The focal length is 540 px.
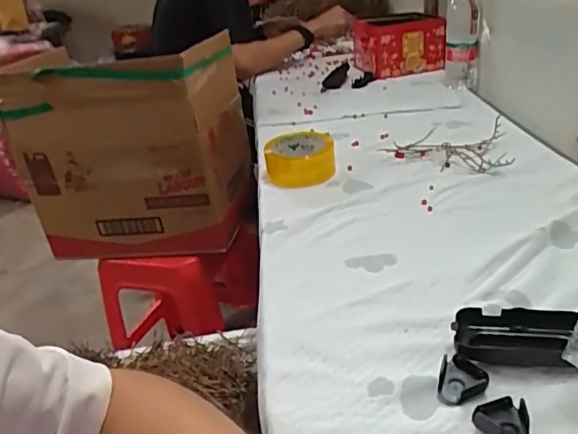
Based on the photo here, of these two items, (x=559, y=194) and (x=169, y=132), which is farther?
(x=169, y=132)

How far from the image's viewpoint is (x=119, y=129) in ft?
3.822

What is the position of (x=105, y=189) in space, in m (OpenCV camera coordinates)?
(-0.406, -0.062, 1.237)

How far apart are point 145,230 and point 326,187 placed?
602 mm

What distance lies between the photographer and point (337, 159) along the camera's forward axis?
91.5cm

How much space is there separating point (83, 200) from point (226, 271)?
0.623m

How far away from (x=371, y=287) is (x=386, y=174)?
30.8 cm

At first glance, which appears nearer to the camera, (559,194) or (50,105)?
(559,194)

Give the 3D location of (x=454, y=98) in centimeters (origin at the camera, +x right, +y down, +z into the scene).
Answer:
(35.9, -25.7, 115.4)

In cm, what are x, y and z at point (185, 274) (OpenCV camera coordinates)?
(-24.6, 13.7, 131.2)

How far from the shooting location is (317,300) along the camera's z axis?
1.837 feet

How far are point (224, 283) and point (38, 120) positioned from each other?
0.813 m

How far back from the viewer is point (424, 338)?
476mm

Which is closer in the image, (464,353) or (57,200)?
(464,353)

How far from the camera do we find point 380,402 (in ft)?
1.378

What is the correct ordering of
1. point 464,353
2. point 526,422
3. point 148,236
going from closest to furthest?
point 526,422 → point 464,353 → point 148,236

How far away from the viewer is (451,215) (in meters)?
0.688

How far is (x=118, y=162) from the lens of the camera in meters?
1.199

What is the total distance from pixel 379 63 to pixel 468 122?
44.8 cm

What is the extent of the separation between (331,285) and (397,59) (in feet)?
2.904

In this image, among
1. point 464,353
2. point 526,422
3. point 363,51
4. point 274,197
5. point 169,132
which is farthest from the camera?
point 363,51

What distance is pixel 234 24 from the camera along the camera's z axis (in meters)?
1.599

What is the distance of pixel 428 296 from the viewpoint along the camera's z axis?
20.98 inches
